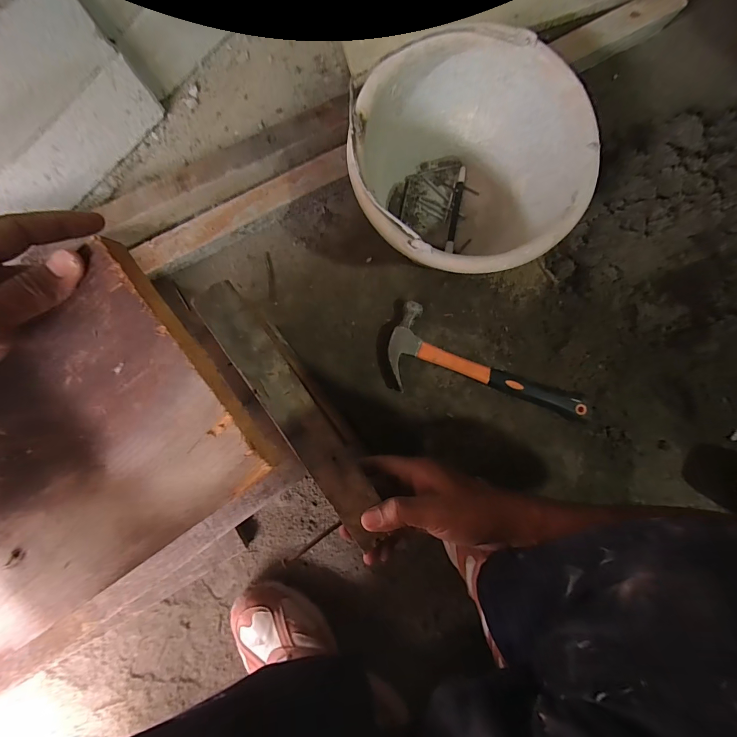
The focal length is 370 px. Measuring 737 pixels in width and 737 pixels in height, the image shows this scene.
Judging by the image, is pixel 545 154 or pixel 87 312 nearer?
pixel 87 312

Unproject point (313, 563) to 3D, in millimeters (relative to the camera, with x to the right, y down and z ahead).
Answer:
(-77, 275, 526)

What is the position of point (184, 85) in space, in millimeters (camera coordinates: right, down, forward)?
(-275, -421, 557)

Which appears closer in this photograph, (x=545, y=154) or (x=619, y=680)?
(x=619, y=680)

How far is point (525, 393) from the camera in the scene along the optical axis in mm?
524

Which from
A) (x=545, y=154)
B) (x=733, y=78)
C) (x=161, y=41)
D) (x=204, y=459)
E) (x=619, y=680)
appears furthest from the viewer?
(x=733, y=78)

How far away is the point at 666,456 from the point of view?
52.7 centimetres

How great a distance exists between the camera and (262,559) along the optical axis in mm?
531

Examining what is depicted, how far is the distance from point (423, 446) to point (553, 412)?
0.188 m

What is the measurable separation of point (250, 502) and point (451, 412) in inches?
11.51

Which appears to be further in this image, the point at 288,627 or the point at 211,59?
the point at 211,59

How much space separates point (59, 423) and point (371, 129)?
386mm

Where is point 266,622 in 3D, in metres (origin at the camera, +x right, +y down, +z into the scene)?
(-0.130, 0.323, 0.475)

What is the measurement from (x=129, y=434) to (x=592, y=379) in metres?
0.543

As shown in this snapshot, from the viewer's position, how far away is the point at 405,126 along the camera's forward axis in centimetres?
46.6

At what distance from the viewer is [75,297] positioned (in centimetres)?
23.5

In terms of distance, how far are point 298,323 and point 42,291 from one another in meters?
0.327

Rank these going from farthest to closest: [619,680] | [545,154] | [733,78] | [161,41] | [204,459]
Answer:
[733,78], [161,41], [545,154], [204,459], [619,680]

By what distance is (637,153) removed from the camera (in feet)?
1.658

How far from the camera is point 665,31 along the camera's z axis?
1.786 feet

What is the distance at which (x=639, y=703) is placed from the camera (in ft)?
0.461

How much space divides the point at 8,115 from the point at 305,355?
16.50 inches

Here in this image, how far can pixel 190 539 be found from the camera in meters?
0.383
